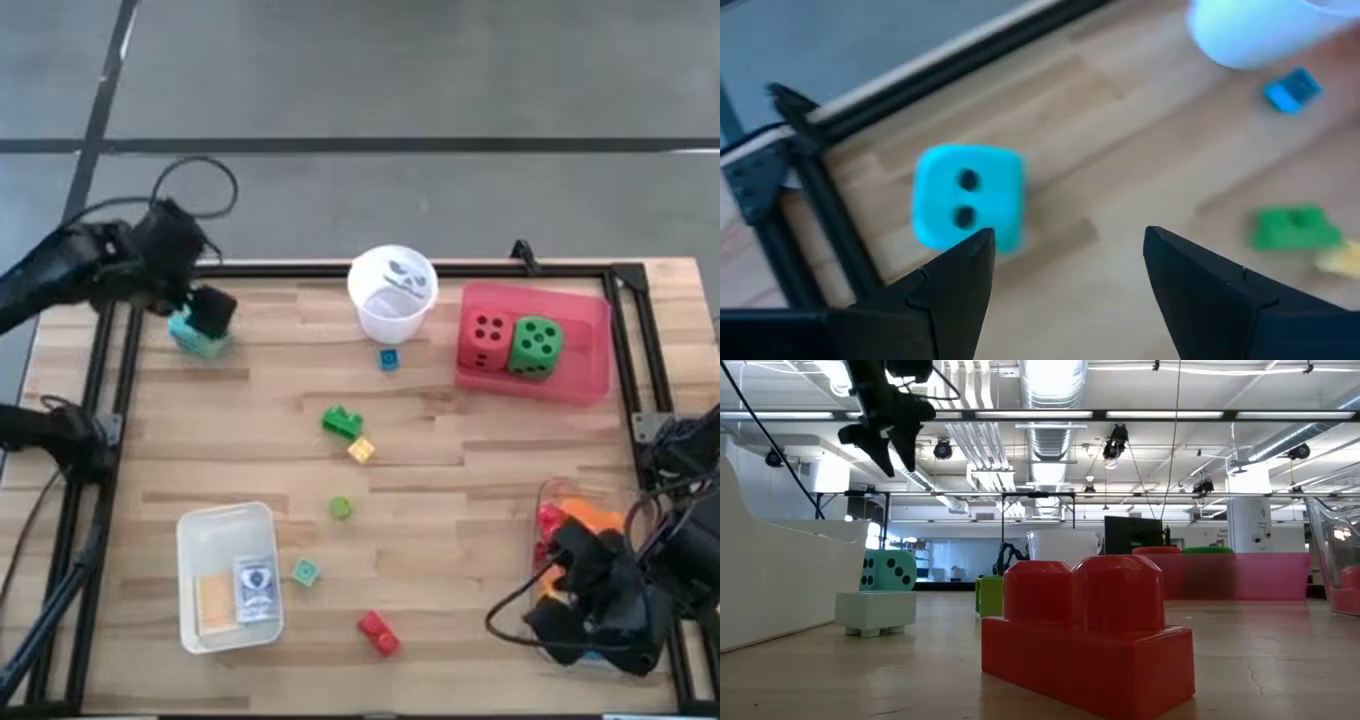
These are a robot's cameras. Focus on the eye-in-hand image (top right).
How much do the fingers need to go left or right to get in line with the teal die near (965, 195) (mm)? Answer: 68 mm left.
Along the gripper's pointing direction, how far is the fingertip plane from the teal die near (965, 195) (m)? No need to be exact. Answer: It's 0.13 m.
